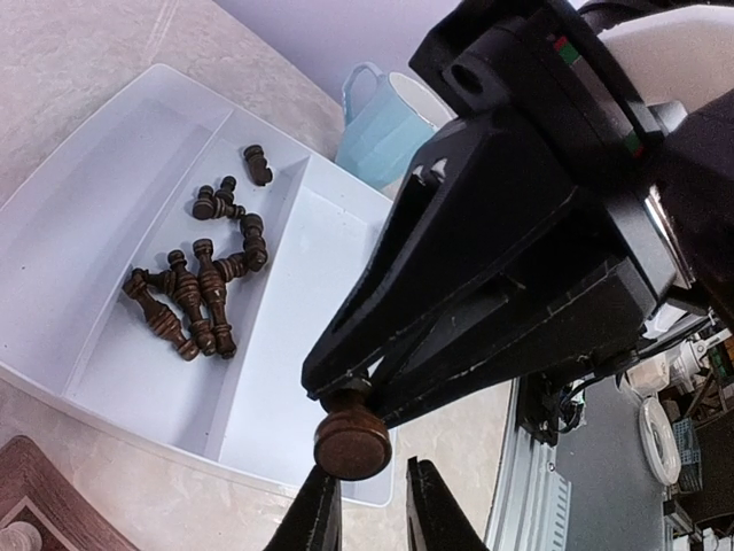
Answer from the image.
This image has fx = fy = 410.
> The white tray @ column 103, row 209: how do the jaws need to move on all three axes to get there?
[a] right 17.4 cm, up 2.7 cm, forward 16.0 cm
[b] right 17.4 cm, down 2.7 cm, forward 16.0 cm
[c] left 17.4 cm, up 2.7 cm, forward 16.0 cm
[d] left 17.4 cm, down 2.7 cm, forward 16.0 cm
[c] left 17.4 cm, up 2.7 cm, forward 16.0 cm
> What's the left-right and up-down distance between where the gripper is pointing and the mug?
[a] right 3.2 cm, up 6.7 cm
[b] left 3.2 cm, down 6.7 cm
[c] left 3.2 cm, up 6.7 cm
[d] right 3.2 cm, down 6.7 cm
[a] right 3.2 cm, up 6.7 cm
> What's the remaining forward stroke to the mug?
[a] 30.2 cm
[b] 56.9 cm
[a] 30.2 cm
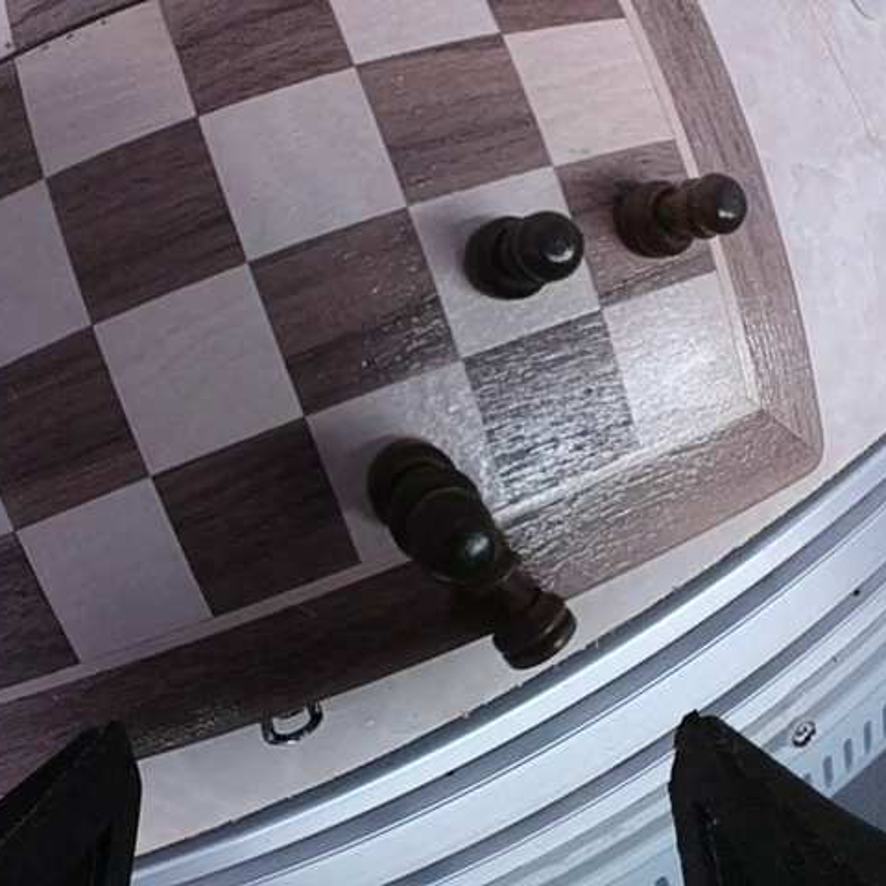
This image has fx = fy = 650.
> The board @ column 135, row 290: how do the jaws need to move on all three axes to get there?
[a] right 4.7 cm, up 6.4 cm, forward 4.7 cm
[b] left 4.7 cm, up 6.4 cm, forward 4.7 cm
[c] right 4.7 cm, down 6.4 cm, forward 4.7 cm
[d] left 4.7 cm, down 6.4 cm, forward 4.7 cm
[b] left 4.7 cm, up 6.4 cm, forward 4.7 cm
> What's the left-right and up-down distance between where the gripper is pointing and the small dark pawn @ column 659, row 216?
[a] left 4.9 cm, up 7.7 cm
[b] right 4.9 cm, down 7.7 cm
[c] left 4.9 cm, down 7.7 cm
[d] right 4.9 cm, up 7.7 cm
[d] right 4.9 cm, up 7.7 cm
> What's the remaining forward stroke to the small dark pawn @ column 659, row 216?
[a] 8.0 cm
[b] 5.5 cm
[b] 5.5 cm
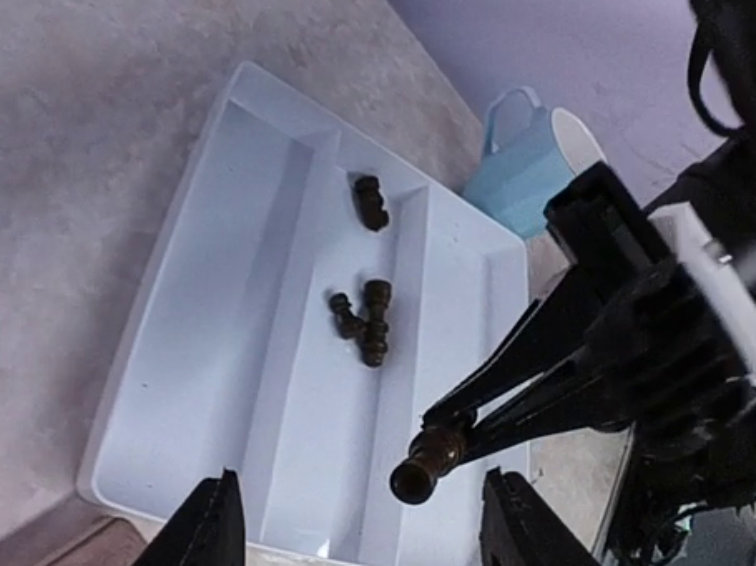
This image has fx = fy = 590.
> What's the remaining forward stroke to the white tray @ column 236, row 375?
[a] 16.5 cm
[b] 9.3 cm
[a] 16.5 cm
